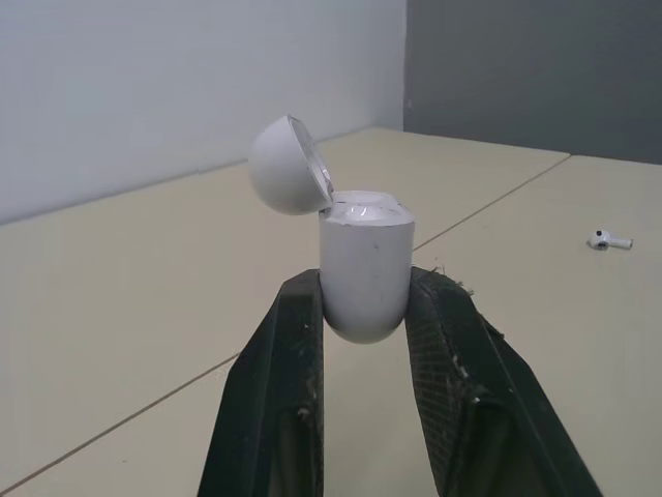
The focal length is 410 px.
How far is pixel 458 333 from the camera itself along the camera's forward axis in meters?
0.07

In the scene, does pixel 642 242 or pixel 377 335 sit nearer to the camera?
pixel 377 335

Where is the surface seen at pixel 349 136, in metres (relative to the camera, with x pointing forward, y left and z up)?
(0.822, -0.034, 0.228)

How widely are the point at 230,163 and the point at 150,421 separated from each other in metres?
0.52

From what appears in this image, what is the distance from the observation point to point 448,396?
0.211 feet

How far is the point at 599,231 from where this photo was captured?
344mm

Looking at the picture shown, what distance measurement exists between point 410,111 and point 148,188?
586mm

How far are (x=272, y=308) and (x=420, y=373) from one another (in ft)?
0.10

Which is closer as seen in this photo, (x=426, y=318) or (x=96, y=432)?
(x=426, y=318)

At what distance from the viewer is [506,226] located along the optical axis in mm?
391

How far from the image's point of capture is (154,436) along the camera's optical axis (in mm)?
201

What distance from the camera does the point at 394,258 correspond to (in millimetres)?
81

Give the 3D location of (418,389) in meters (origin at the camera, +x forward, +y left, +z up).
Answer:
(0.080, -0.017, -0.028)

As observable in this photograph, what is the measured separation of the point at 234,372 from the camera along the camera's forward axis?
6.7 centimetres

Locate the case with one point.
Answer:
[362, 265]

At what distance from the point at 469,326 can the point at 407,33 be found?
0.92m

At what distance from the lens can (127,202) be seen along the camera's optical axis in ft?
1.73

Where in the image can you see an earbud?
(608, 239)
